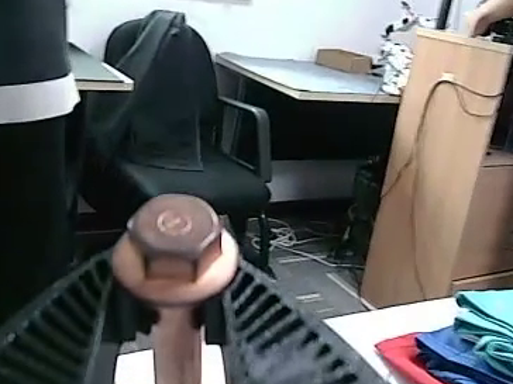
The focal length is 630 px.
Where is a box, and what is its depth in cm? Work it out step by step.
Pixel: (338, 59)
Edges: (318, 54), (371, 67)
Apparent size = √((371 - 318)² + (67 - 54)²) = 55 px
Real size ≈ 20.3 cm
Depth = focal length × real size / apparent size = 630 × 20.3 / 55 = 232.5 cm
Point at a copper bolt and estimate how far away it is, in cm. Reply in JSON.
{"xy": [176, 258], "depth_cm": 11.3}
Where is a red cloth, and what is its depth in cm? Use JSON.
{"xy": [398, 349], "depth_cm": 58.8}
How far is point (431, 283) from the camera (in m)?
1.810
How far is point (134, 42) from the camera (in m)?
1.874
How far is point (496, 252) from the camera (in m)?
1.817
